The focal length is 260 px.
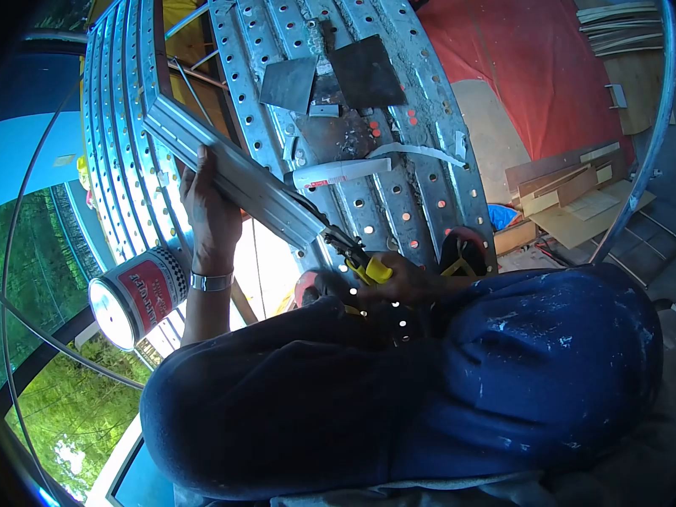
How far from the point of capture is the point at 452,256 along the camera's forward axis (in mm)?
428

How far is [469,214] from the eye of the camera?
16.85 inches

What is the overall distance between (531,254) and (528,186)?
94.4 cm

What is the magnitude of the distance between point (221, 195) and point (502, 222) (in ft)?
11.204

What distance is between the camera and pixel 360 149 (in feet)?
1.348

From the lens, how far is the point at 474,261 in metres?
0.425

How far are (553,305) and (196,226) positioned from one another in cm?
31.7

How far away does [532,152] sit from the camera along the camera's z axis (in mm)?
2446

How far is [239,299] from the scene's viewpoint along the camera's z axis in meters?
0.570

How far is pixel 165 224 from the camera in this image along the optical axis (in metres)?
0.518

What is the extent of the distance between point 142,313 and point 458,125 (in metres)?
0.679

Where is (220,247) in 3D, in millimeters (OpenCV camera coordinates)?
(-132, -6, 269)

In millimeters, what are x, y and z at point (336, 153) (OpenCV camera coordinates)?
(-5, -169, 420)

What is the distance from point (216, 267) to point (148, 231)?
0.433 meters

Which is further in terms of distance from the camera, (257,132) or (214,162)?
(257,132)

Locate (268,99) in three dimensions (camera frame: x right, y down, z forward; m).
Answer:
(-0.134, -0.279, 0.403)

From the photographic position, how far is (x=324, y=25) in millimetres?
346

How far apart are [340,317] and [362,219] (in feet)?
0.579

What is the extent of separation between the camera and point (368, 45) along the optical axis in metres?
0.345
